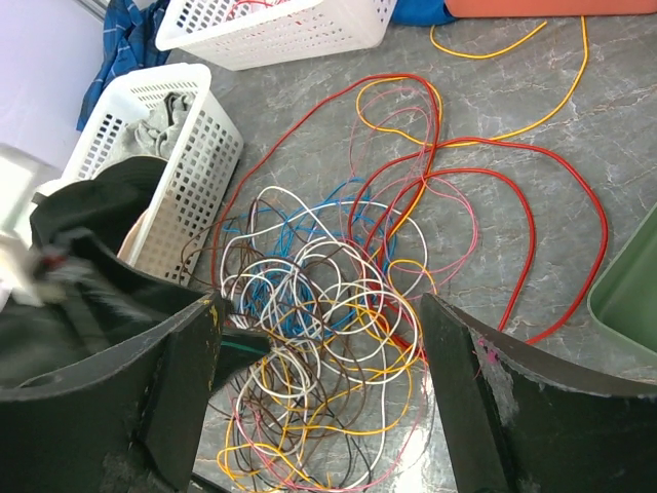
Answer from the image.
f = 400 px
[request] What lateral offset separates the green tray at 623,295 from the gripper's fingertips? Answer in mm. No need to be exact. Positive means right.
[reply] 191
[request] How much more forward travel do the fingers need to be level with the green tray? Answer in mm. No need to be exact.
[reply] 58
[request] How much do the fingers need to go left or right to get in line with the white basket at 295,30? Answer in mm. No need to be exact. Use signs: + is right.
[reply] -27
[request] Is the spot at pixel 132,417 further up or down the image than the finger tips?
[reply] down
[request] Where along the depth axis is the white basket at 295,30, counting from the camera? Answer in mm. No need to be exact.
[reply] 402
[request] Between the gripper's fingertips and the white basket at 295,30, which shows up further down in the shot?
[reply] the gripper's fingertips
